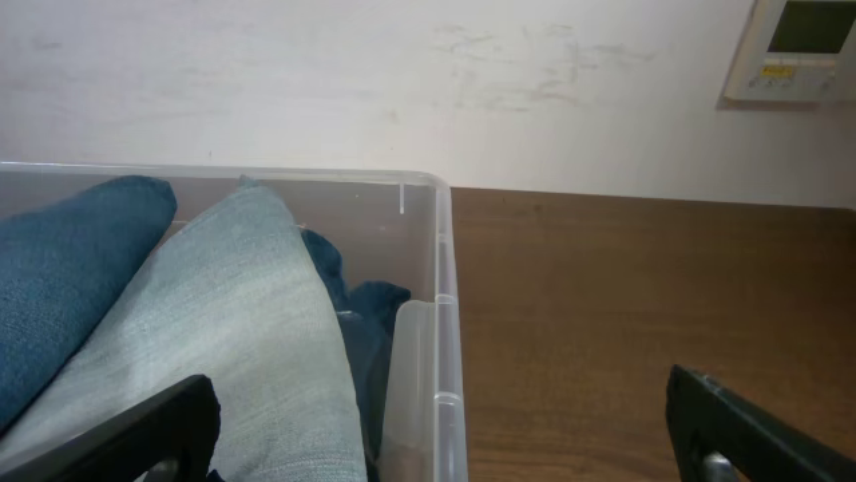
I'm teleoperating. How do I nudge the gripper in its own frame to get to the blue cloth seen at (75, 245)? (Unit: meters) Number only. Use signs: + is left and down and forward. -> +0.184, +0.026, +0.131
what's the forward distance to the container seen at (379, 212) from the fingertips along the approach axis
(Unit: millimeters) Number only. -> 224
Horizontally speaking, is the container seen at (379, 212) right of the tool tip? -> no
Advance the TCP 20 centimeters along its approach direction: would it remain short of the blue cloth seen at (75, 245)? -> no
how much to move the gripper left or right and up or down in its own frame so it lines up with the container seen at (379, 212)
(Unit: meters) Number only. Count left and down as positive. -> +0.034, +0.042
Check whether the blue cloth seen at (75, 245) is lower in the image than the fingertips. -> no
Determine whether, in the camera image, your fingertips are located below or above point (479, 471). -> above
